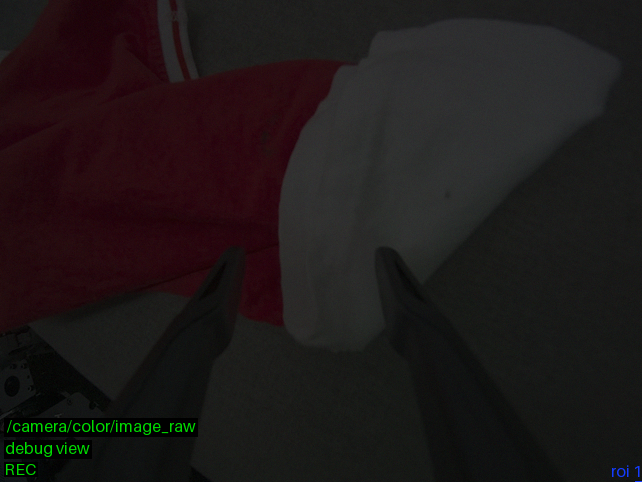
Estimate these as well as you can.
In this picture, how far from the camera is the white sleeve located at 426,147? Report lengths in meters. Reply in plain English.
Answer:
Looks like 0.102 m.
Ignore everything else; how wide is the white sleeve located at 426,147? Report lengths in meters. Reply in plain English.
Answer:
About 0.075 m across.
